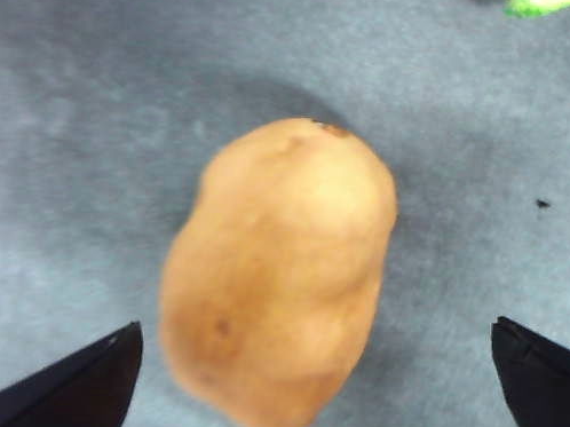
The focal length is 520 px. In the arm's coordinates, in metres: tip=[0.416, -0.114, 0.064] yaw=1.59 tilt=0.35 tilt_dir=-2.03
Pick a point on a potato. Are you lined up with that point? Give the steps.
Potato: pixel (280, 274)
Where the gripper would land: (321, 333)
Error right in the image ≈ -0.010 m
Error up in the image ≈ 0.016 m
Image right, in the arm's axes = (cos(yaw), sin(yaw)) = (cos(1.59), sin(1.59)) = (-0.019, 1.000)
Image up, in the arm's axes = (-sin(yaw), cos(yaw)) = (-1.000, -0.019)
Move = error right × image right + error up × image up = -0.010 × (-0.019, 1.000) + 0.016 × (-1.000, -0.019) = (-0.016, -0.010) m
Target = tip + move = (0.416, -0.114) + (-0.016, -0.010) = (0.400, -0.124) m
Length of the move = √((-0.016)² + (-0.010)²) = 0.019 m
Lined up (within 0.02 m)? 0.019 < 0.02, so yes
